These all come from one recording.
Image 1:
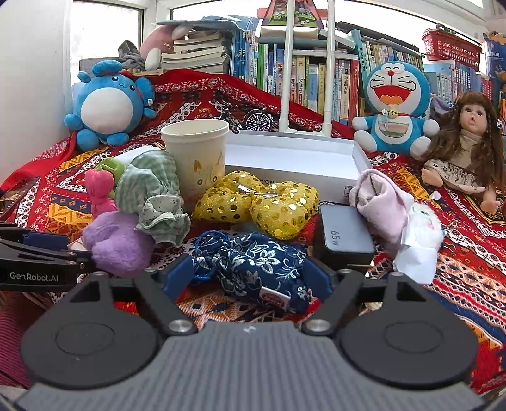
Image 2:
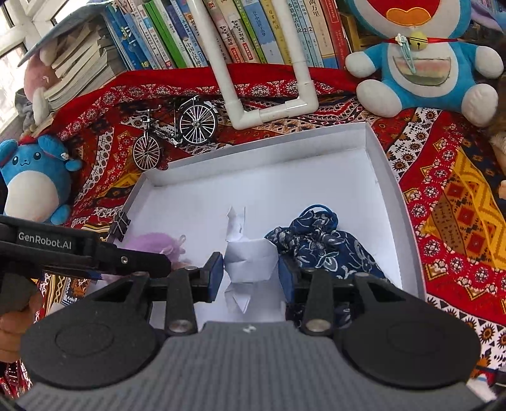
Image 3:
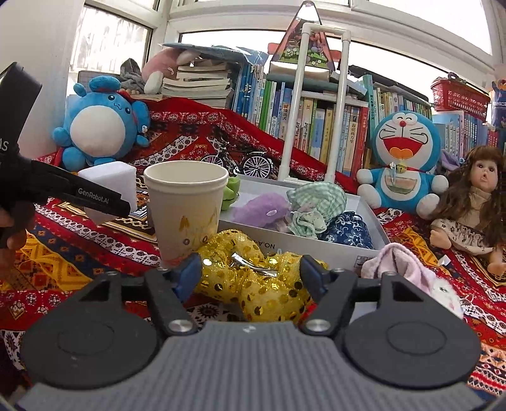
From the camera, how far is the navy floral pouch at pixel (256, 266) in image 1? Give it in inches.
6.2 in
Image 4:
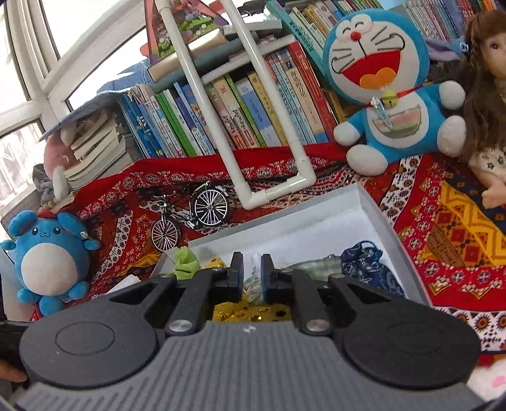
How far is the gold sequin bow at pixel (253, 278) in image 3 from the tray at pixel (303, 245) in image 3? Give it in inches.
4.2 in
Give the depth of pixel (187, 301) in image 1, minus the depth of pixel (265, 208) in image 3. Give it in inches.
-5.4 in
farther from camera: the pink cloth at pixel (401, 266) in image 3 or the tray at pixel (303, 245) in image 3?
the tray
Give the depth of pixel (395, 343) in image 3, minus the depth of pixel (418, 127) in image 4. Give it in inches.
-8.0 in
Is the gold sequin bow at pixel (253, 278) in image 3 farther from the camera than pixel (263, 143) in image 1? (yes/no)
no
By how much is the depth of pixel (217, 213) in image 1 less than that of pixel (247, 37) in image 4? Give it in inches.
3.8 in
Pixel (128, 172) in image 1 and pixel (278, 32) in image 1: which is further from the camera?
pixel (278, 32) in image 1
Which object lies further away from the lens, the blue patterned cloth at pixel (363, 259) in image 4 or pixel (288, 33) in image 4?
pixel (288, 33) in image 4
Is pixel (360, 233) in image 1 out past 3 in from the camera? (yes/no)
yes
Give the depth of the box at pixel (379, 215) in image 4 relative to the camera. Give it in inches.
8.0 in
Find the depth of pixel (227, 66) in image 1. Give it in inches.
21.9 in
